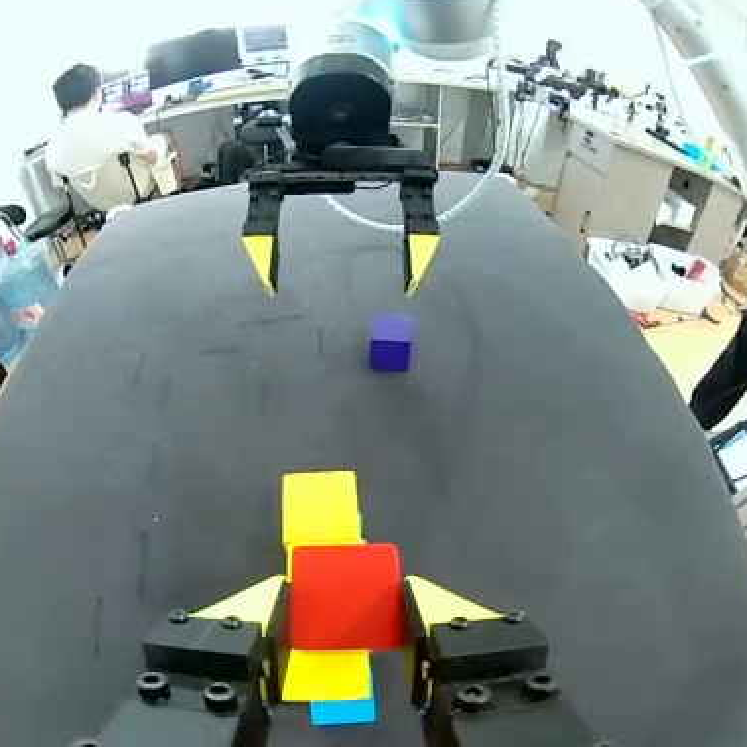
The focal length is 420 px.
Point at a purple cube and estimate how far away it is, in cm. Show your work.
Pixel: (389, 328)
Edges: (389, 370), (392, 317)
Apparent size = sqrt((392 - 389)^2 + (370 - 317)^2) = 53 px
Physical size: about 4.1 cm
Depth = focal length * physical size / apparent size = 420 * 4.1 / 53 = 32.5 cm
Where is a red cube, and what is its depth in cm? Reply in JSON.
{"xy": [345, 588], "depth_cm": 10.8}
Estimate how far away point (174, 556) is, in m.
0.239
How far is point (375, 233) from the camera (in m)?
0.454
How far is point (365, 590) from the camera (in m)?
0.107
